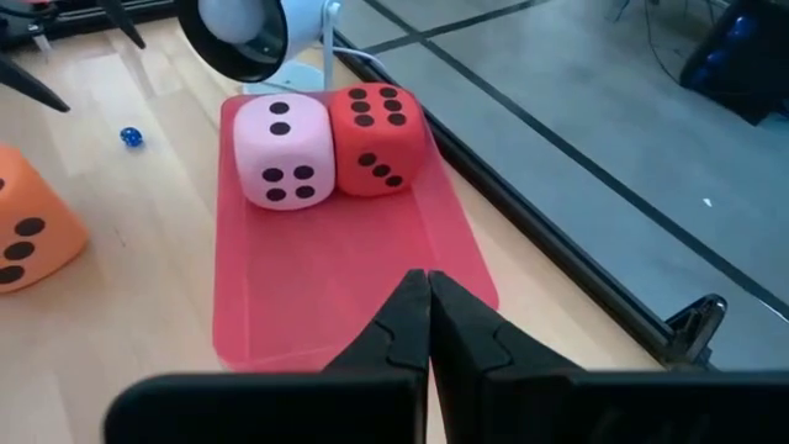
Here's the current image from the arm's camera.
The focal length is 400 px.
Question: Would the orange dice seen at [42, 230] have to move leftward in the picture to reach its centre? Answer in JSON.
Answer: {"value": "no"}

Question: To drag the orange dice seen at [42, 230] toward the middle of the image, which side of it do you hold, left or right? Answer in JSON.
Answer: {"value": "right"}

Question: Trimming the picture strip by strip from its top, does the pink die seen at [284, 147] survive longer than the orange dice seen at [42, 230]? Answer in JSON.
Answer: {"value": "no"}

